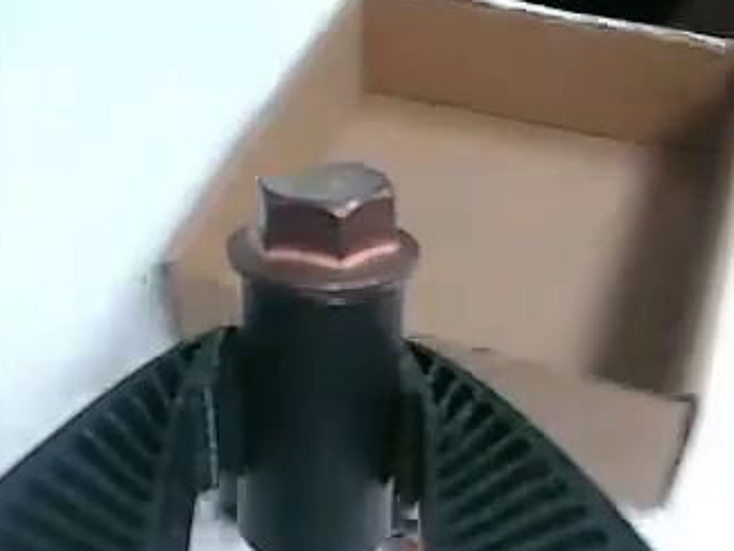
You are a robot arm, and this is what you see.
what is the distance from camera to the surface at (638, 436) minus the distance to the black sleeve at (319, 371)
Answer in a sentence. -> From the camera, the surface at (638, 436) is more distant than the black sleeve at (319, 371) by 13.0 centimeters.
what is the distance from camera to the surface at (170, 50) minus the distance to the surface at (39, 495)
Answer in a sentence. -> From the camera, the surface at (170, 50) is more distant than the surface at (39, 495) by 34.9 centimeters.
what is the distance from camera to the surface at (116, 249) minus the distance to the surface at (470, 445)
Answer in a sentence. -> From the camera, the surface at (116, 249) is more distant than the surface at (470, 445) by 25.5 centimeters.
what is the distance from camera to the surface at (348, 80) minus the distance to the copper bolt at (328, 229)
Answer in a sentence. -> From the camera, the surface at (348, 80) is more distant than the copper bolt at (328, 229) by 26.9 centimeters.
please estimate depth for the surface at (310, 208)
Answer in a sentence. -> Judging by eye, the surface at (310, 208) is 12.1 centimeters from the camera.
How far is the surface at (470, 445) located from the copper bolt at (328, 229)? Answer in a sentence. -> The actual distance between the surface at (470, 445) and the copper bolt at (328, 229) is close to 3.0 centimeters.
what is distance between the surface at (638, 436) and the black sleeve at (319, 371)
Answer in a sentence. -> The real-world distance between the surface at (638, 436) and the black sleeve at (319, 371) is approximately 15.2 centimeters.
